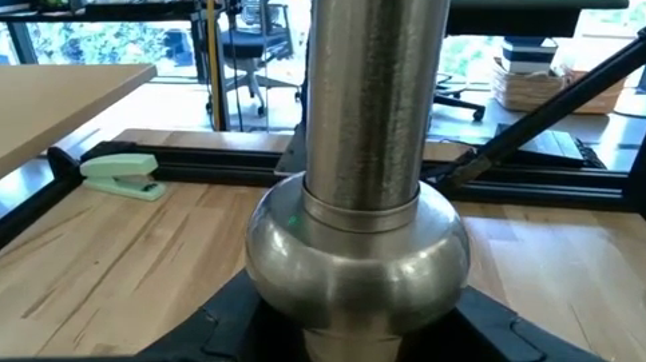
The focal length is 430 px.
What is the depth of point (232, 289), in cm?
8.5
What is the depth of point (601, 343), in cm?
36.6
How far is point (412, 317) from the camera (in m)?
0.068
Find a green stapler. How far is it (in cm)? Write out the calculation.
Location: (115, 172)
Endpoints: (123, 154), (123, 195)
Apparent span = 195 - 154 = 41 px
True span ≈ 5.7 cm
Depth = focal length × true span / apparent span = 430 × 5.7 / 41 = 59.8 cm
